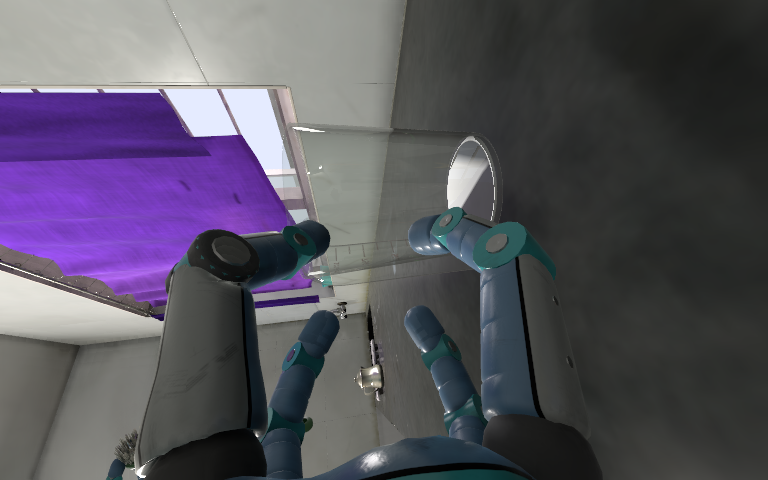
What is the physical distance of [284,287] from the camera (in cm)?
142.6

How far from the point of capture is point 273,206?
804 millimetres

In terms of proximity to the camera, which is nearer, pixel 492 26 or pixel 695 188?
pixel 695 188

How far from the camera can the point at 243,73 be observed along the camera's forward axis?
16.96 inches

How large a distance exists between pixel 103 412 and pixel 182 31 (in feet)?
7.328

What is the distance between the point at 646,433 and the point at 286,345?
1.990 meters

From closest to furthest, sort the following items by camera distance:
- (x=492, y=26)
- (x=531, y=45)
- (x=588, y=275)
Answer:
(x=588, y=275)
(x=531, y=45)
(x=492, y=26)

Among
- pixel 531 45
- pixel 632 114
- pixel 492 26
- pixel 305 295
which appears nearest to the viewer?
pixel 632 114

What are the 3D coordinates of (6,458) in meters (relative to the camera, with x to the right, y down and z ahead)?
(-1.850, 1.071, 1.324)

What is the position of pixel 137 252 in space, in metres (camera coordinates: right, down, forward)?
(-0.864, 0.044, 0.947)

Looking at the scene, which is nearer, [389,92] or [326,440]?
[389,92]

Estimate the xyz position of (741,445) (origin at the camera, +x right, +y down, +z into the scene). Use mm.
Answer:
(108, 62, 81)

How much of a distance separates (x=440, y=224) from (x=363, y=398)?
6.327 feet

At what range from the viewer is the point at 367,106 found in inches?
20.19

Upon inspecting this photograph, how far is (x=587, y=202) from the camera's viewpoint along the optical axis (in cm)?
12.6

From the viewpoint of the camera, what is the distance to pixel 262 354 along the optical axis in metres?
1.792

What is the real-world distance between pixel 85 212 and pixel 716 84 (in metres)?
1.057

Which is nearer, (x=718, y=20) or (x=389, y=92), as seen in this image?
(x=718, y=20)

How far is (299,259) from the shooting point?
88 mm

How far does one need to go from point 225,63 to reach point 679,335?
0.561 meters

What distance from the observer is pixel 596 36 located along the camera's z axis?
0.378ft

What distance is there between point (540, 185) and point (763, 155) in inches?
3.27

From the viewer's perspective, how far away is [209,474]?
35 mm
